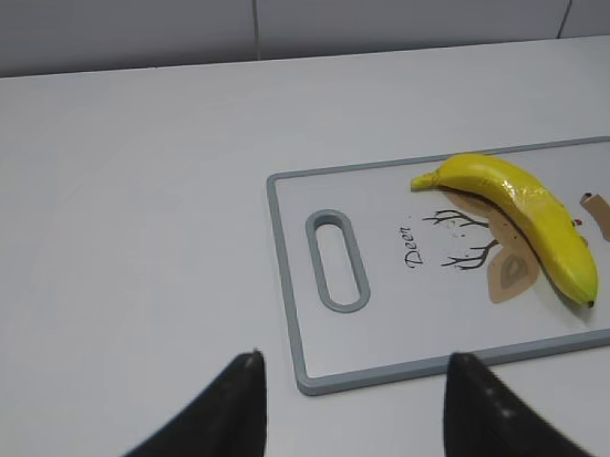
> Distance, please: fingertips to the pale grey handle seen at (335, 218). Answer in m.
Roughly 0.372 metres
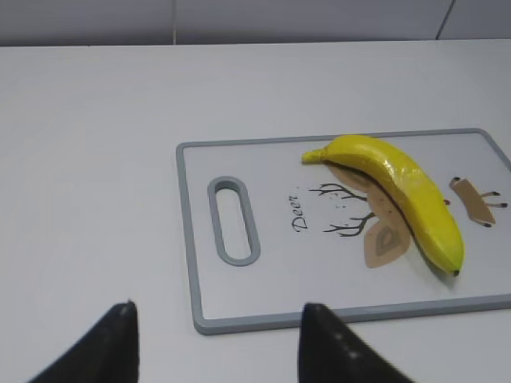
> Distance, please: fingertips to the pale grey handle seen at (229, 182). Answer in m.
Roughly 0.372 metres
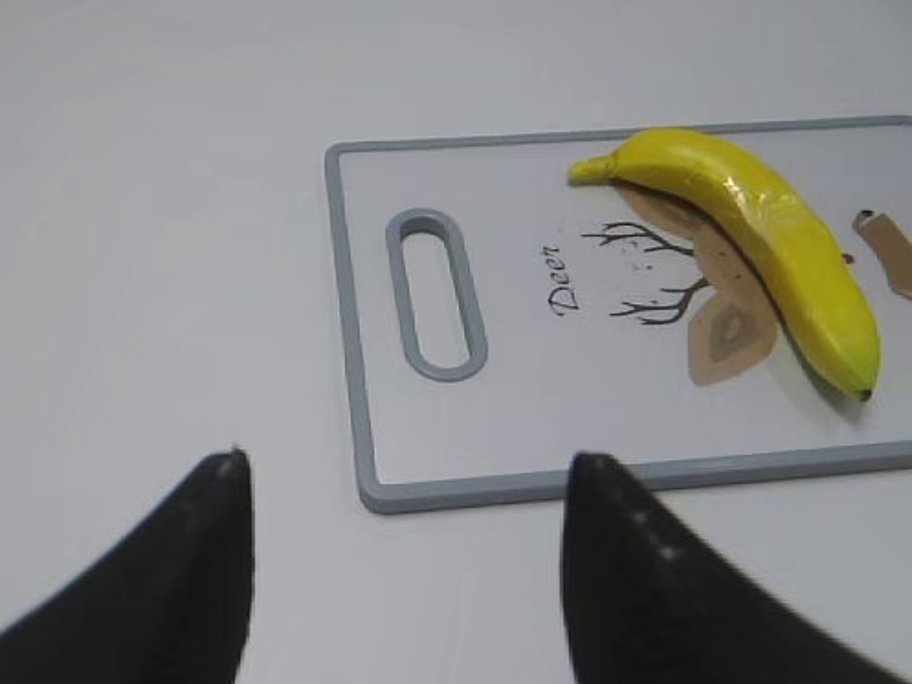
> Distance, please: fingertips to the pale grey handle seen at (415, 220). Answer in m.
Roughly 0.372 metres
